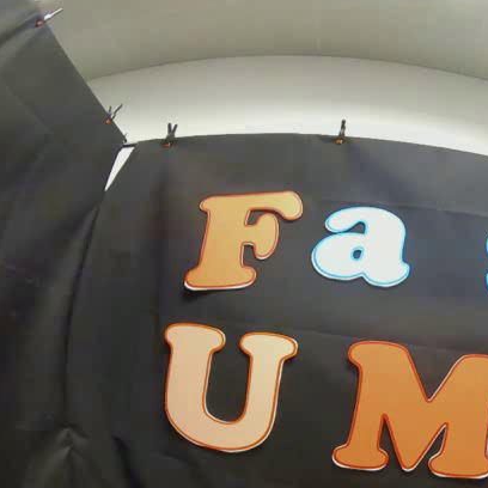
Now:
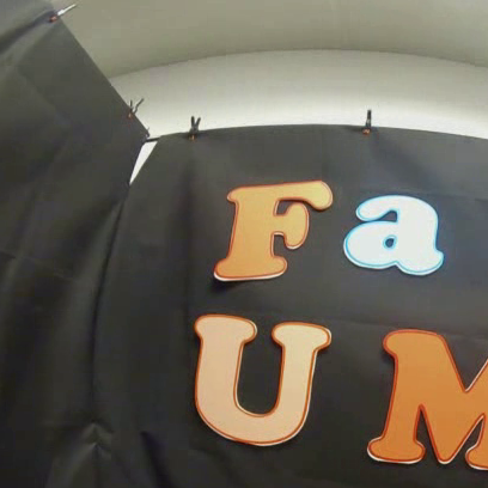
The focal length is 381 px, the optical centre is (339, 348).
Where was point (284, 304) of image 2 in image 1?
[252, 314]
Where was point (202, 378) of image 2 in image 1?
[173, 386]
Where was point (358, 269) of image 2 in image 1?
[325, 280]
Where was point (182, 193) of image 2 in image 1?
[156, 201]
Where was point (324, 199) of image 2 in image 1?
[295, 209]
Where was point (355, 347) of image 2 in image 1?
[321, 357]
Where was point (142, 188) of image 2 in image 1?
[117, 195]
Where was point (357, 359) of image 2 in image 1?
[322, 369]
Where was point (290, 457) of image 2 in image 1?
[257, 463]
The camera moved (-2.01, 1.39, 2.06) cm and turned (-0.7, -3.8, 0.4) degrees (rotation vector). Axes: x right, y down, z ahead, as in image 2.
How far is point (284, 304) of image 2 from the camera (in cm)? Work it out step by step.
In image 1: (252, 314)
Lens distortion: too large to triangulate
Depth ≈ 85.7 cm
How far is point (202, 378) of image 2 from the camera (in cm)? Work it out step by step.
In image 1: (173, 386)
Lens distortion: too large to triangulate
Depth ≈ 83.9 cm
